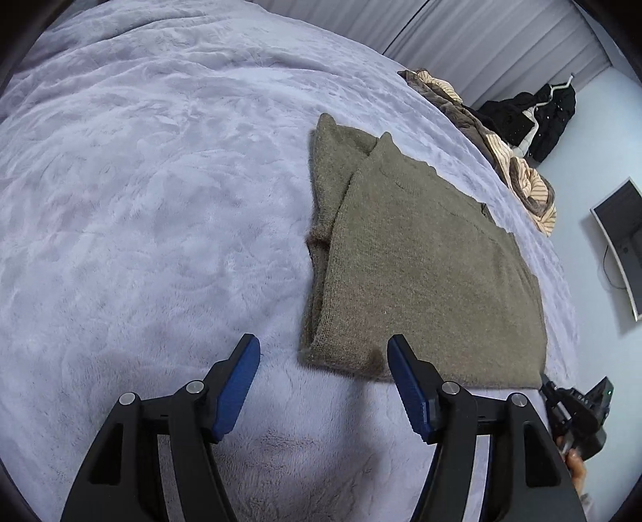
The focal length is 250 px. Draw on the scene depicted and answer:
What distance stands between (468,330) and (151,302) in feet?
0.747

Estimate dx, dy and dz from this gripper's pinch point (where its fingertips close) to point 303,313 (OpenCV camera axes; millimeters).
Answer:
(-11, -12, 8)

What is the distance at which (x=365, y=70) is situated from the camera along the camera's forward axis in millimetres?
457

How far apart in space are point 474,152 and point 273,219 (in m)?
0.639

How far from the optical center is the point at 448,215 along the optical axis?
0.251m

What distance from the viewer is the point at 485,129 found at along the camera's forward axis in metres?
0.557

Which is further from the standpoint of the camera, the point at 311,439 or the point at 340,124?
the point at 340,124

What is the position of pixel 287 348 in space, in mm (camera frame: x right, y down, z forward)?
(-18, 39, 123)

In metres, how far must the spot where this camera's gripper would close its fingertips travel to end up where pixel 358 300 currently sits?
0.032

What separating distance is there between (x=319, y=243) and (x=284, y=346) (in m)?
0.076

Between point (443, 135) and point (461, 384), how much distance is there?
1.610 feet

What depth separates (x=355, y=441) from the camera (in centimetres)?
10.9

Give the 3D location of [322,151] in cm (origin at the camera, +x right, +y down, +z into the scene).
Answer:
(-0.1, -11.1, 20.4)

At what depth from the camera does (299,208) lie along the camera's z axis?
17.7cm

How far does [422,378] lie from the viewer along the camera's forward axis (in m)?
0.081

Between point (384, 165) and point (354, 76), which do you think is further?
point (354, 76)

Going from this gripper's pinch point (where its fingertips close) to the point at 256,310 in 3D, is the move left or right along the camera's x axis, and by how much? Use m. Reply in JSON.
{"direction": "left", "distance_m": 0.035}

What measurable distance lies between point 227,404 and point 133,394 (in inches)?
1.45

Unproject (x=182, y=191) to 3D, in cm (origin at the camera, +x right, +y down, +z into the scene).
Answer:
(-9.2, -5.4, 13.7)

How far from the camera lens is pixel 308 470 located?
9.2 cm

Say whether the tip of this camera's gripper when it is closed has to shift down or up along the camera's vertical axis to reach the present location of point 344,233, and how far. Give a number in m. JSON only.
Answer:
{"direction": "up", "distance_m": 0.063}

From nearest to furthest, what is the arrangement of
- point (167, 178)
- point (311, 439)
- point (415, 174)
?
1. point (311, 439)
2. point (167, 178)
3. point (415, 174)

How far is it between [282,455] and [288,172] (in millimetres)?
194

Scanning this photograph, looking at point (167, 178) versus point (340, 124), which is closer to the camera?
point (167, 178)

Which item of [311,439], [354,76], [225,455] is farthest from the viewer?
[354,76]

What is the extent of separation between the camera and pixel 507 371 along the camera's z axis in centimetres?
18.2

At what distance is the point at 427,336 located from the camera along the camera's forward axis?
158 millimetres
